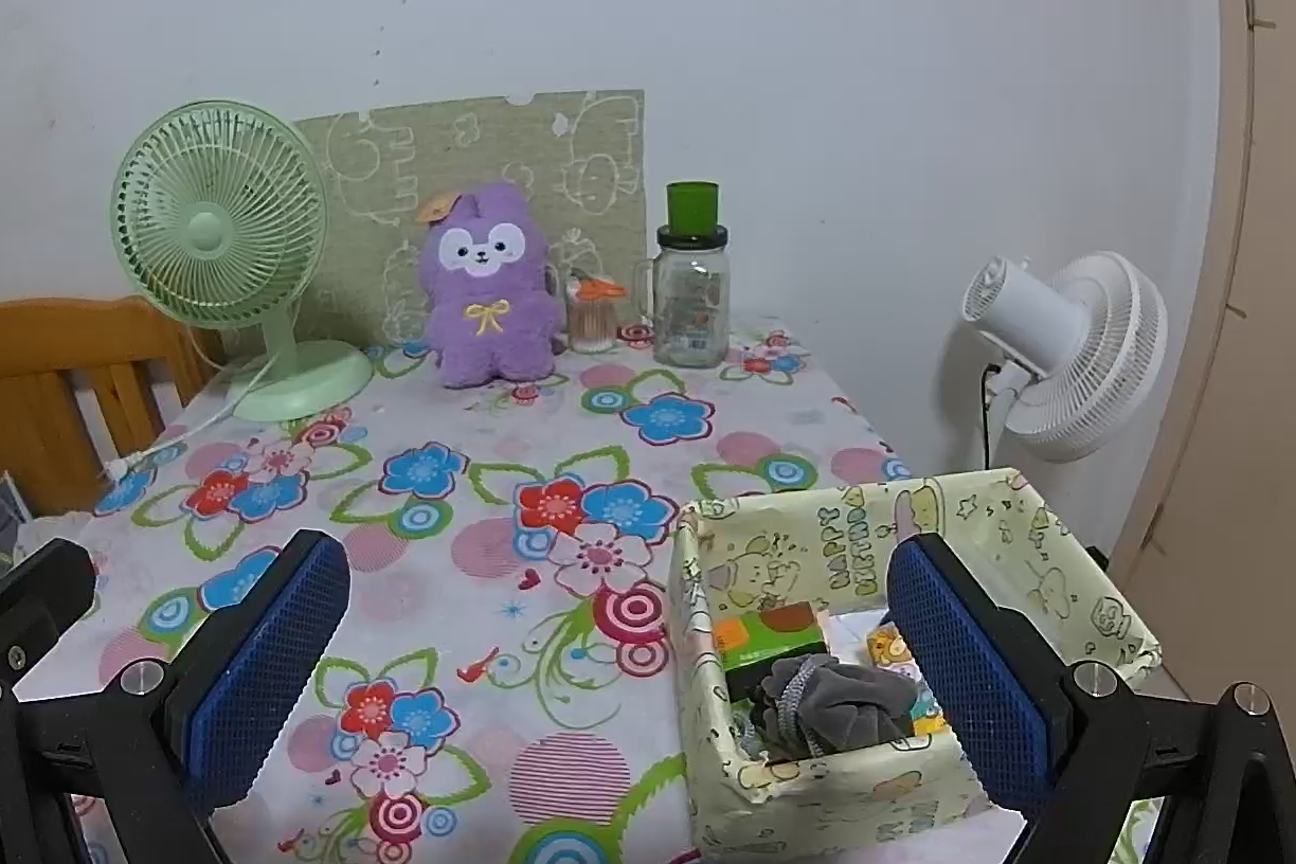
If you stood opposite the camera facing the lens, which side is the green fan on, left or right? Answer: right
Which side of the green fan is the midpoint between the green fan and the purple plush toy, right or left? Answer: right
